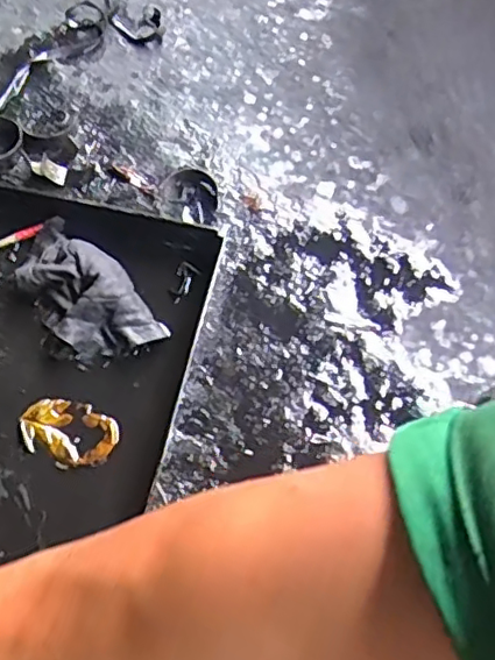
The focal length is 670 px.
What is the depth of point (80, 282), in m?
0.652
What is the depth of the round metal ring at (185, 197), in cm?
75.8
